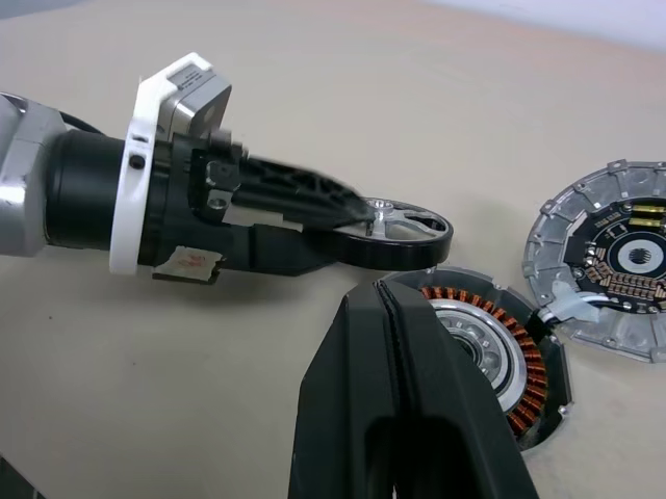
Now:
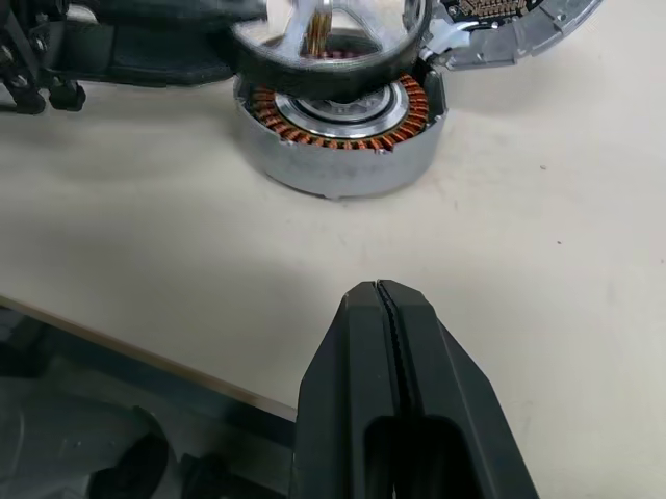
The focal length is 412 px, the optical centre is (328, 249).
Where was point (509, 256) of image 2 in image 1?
out of view
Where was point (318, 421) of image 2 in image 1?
on the gripper
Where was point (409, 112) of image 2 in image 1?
[527, 387]
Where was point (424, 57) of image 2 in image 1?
[543, 318]
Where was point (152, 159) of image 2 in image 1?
[255, 377]
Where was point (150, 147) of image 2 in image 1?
[255, 361]
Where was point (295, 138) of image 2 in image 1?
hidden
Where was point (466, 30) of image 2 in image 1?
[594, 305]
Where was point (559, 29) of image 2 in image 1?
out of view
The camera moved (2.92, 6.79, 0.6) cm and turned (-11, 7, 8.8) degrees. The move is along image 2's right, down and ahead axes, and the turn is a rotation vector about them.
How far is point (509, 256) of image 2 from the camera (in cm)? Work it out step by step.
Match in image 1: out of view, so can't triangulate
Depth by eye ≈ 15.9 cm
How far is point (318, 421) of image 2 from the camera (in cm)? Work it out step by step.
Match in image 1: it moves with the camera, so can't triangulate
Depth by eye ≈ 6.0 cm
